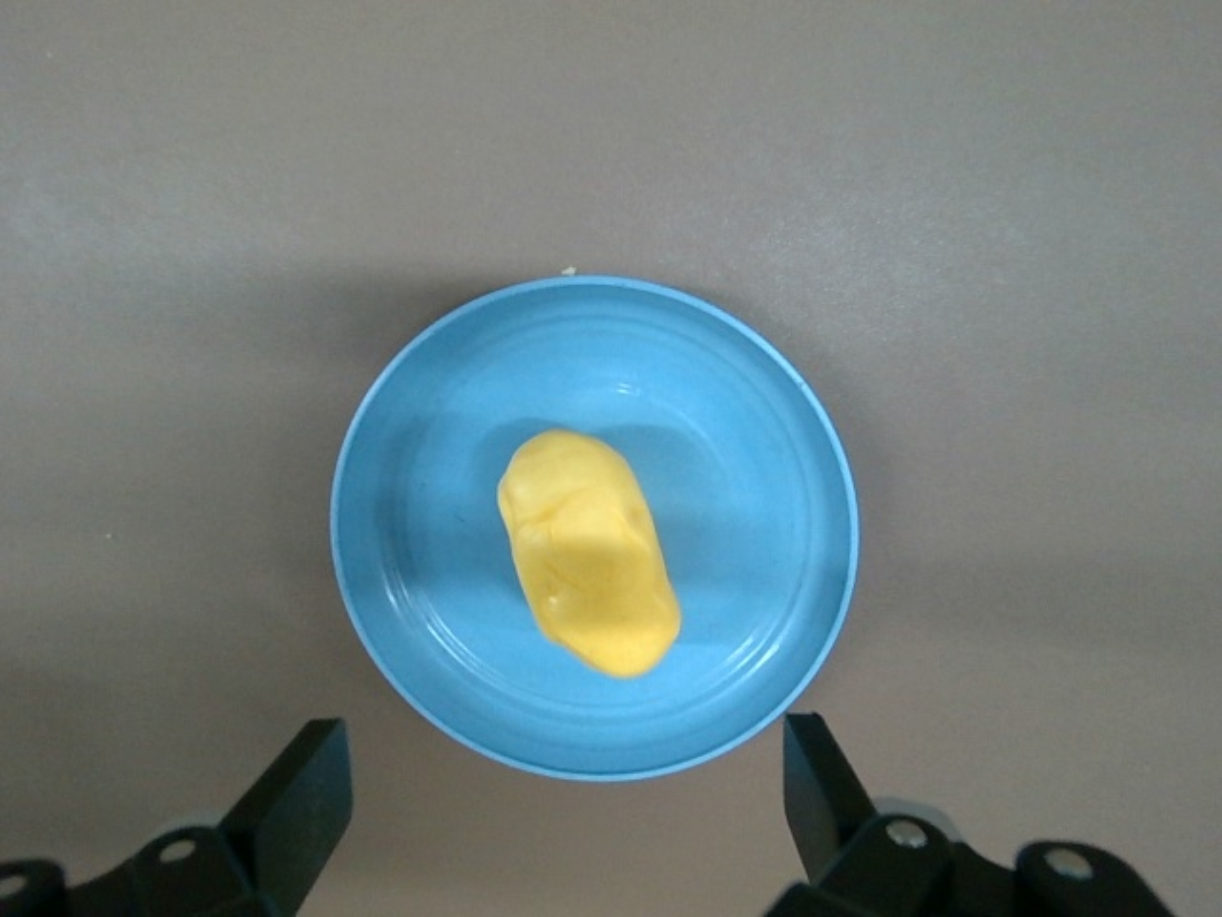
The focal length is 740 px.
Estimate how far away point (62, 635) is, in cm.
32.7
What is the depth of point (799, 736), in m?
0.14
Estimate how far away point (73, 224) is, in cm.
28.7
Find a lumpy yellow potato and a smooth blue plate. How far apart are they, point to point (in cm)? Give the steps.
Lumpy yellow potato: pixel (575, 511), depth ≈ 24.2 cm
Smooth blue plate: pixel (634, 363), depth ≈ 27.6 cm
Difference across the image ≈ 5.6 cm
Depth difference = 27.6 - 24.2 = 3.4 cm
Total distance = sqrt(difference across the image^2 + depth difference^2) = sqrt(5.6^2 + 3.4^2) = 6.6 cm
